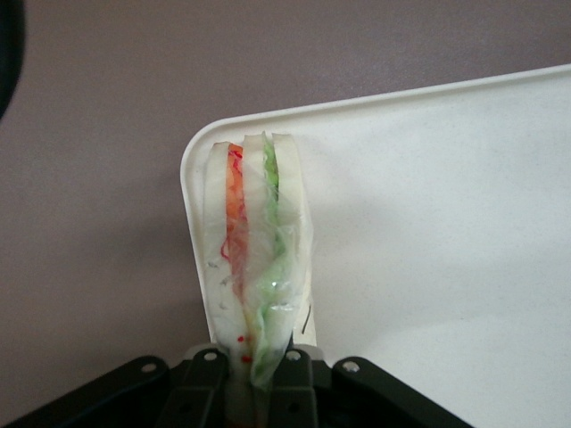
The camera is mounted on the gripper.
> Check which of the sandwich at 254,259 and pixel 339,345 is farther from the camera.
Pixel 339,345.
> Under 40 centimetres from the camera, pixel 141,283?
Yep.
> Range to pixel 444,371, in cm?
22.7 centimetres.
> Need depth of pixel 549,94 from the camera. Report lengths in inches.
7.7 inches.
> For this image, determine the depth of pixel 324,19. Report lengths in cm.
20.1 centimetres.
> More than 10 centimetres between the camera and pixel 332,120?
Yep.
